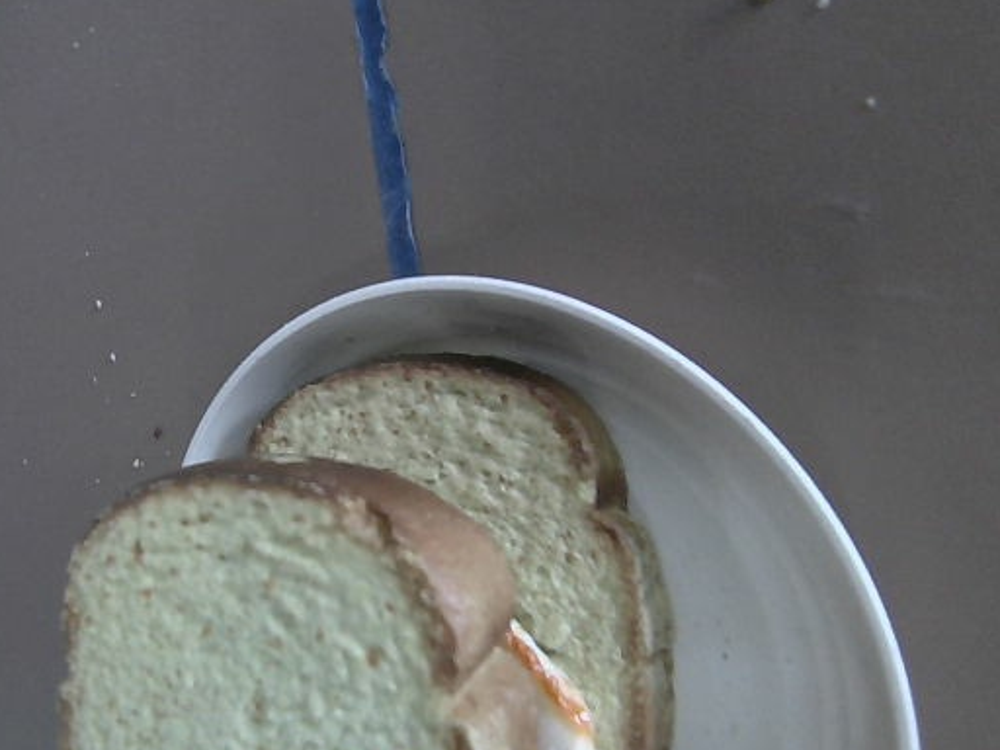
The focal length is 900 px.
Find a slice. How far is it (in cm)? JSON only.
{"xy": [299, 706], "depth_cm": 13.7}
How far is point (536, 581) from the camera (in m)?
0.20
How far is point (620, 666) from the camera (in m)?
0.20
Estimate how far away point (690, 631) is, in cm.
21.4
